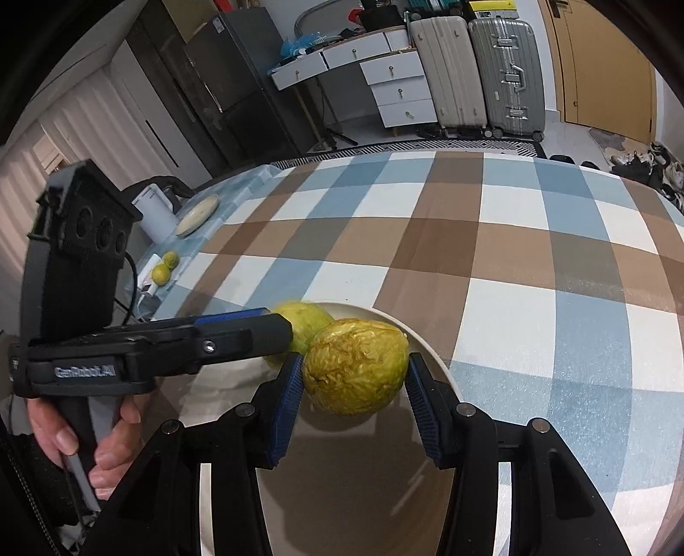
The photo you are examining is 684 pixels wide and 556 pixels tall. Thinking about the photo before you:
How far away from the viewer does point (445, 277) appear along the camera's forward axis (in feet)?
0.61

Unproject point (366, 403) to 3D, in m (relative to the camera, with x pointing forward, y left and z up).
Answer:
(0.103, -0.005, -0.044)

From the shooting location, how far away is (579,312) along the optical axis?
0.13 metres

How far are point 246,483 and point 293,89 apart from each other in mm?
2134

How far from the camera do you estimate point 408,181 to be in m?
0.28

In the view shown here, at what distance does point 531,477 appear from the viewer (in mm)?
46

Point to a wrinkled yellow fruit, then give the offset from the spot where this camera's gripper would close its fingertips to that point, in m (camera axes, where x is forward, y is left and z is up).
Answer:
[354, 367], offset (-0.025, 0.001, 0.008)

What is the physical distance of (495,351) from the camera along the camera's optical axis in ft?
0.46

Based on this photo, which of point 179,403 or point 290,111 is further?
point 290,111

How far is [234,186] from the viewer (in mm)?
813

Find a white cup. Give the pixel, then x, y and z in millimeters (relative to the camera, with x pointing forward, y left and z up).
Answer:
(156, 213), at (777, 777, 326)

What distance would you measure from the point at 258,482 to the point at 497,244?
0.815 ft

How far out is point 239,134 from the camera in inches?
69.31

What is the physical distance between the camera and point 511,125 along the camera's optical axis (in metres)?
1.03

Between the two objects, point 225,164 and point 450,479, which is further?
point 225,164

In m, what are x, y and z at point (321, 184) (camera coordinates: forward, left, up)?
(0.349, 0.047, 0.160)

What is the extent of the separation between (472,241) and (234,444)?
20.8 centimetres

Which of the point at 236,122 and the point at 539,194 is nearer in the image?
the point at 539,194

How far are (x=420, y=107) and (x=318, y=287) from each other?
153.6 centimetres
